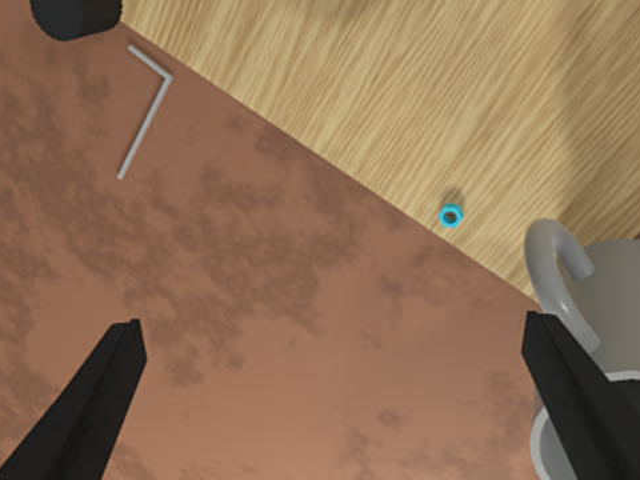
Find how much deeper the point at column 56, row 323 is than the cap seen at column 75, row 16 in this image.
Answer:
My estimate is 13.9 centimeters.
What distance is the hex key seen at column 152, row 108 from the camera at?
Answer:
31.4 centimeters, roughly.
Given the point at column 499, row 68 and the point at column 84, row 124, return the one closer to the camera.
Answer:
Pretty sure it's the point at column 499, row 68.
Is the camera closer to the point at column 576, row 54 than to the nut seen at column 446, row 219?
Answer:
Yes
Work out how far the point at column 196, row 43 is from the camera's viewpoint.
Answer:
Roughly 29.3 centimeters.
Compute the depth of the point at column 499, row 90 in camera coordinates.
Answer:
The point at column 499, row 90 sits about 25.9 centimeters away.
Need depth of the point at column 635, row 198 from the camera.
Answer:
I'd estimate 26.0 centimeters.
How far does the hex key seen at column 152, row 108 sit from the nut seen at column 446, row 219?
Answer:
Somewhere around 15.3 centimeters.
